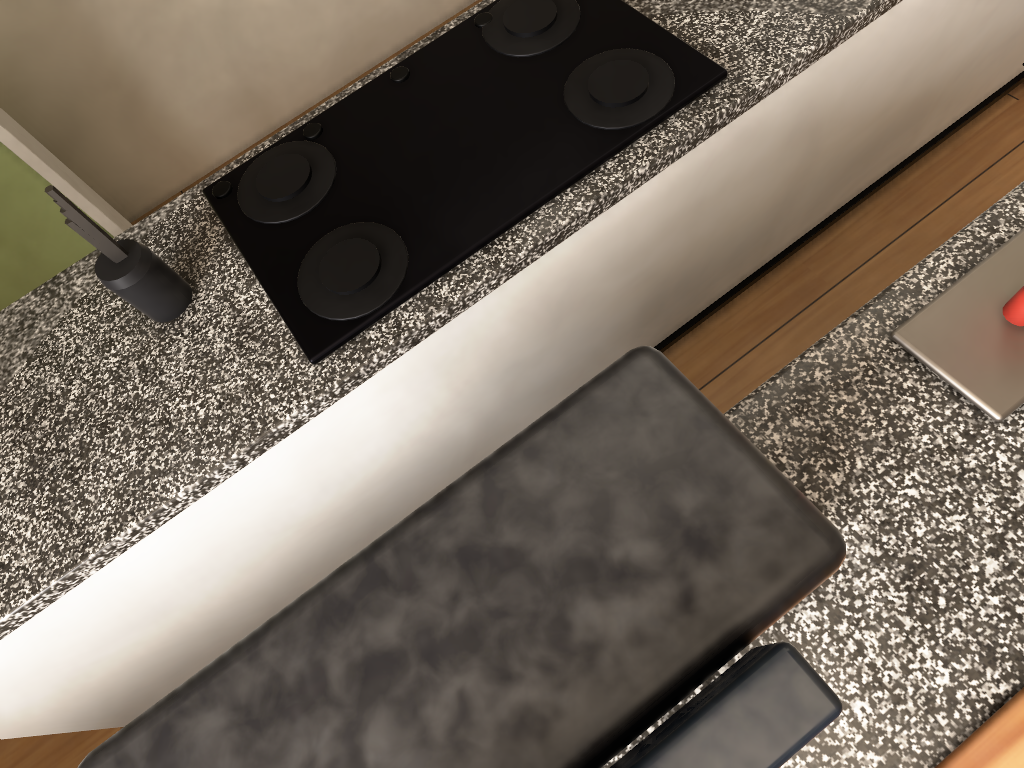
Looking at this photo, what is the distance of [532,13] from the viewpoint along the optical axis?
1.37m

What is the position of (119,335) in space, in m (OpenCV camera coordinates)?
(-0.779, -0.096, 1.244)

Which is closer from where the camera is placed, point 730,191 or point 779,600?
point 779,600

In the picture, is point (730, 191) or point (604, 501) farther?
point (730, 191)

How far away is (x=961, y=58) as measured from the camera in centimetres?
179.6

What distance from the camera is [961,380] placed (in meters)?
0.87

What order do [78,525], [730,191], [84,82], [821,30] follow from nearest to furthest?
[78,525], [821,30], [730,191], [84,82]

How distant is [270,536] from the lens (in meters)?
1.43

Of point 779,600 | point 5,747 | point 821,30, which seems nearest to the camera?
point 779,600

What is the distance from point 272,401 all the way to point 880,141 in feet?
6.16

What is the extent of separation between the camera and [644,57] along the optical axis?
49.98 inches

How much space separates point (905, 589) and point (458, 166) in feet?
3.35

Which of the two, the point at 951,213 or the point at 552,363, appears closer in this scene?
the point at 552,363

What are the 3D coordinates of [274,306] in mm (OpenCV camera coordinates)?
(-450, -147, 1189)

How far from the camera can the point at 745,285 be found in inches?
80.30

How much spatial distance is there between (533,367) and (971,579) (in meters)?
1.01

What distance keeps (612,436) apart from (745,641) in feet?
0.81

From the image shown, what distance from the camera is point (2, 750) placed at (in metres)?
1.88

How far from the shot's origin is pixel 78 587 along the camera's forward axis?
1.15 metres

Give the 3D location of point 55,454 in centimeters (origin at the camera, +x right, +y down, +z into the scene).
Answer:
(-83.8, 12.9, 115.2)

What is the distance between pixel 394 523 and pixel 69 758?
1187mm

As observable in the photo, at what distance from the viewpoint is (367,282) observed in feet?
3.75

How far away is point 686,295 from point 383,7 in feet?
6.37
